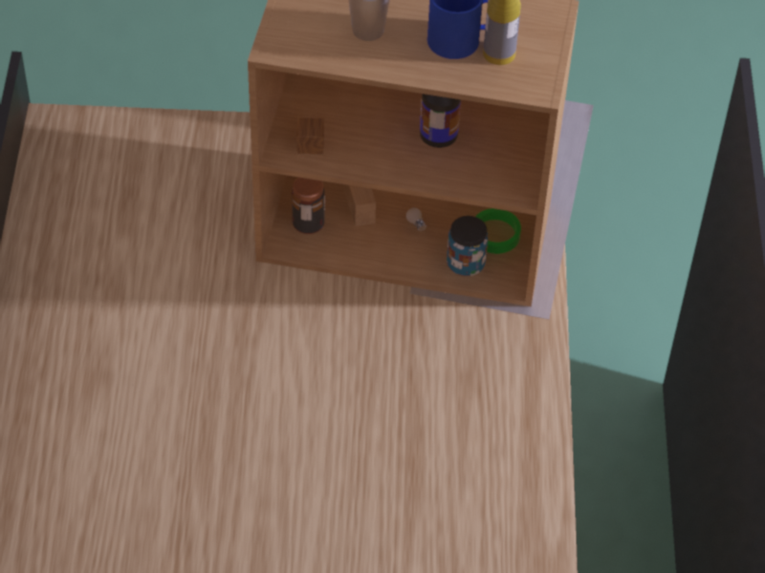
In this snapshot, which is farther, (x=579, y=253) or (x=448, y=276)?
(x=579, y=253)

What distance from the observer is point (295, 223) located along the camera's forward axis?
367.6 cm

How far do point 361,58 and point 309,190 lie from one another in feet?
1.38

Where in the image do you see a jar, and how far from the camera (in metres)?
(308, 205), 3.615 metres

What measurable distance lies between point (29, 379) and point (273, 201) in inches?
22.48

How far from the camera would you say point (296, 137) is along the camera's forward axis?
3.49 meters

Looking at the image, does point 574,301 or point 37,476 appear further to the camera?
point 574,301

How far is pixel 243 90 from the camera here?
17.020 feet

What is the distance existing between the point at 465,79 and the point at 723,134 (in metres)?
0.88

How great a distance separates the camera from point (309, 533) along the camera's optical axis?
10.793 feet

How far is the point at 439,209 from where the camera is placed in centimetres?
373.4

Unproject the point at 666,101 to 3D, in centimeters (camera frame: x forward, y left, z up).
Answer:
(520.0, -76.5, 49.8)

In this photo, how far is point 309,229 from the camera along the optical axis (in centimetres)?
366.9

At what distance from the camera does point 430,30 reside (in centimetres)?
324.1

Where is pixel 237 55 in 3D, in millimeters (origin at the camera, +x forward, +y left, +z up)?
(5268, 395, 629)

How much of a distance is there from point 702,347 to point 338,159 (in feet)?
3.36

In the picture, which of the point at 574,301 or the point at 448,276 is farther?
the point at 574,301

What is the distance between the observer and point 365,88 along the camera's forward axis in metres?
3.57
